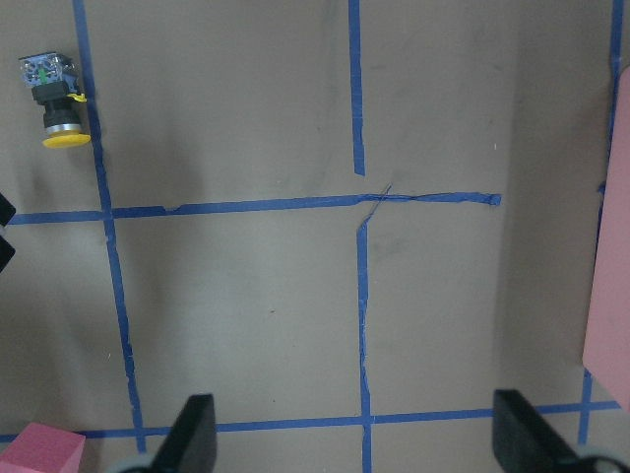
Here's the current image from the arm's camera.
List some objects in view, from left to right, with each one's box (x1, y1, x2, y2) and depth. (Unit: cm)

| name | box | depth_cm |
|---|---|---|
| pink board | [0, 424, 85, 473] | 45.2 |
| blue tape | [9, 211, 104, 226] | 43.8 |
| blue tape | [113, 192, 502, 219] | 43.9 |
| blue tape | [348, 0, 365, 176] | 41.7 |
| blue tape | [356, 184, 392, 473] | 45.2 |
| blue tape | [578, 369, 593, 444] | 49.7 |

